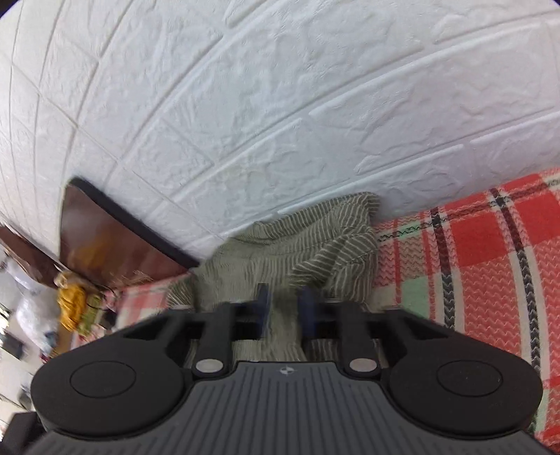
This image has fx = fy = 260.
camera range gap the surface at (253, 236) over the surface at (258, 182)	4.3 cm.
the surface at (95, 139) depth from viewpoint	22.0 cm.
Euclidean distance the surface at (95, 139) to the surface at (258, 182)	19.3 cm.
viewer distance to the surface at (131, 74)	15.6 cm.
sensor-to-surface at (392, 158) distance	18.4 cm.
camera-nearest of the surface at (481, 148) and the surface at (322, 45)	The surface at (322, 45).
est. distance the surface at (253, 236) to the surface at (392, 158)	16.3 cm.
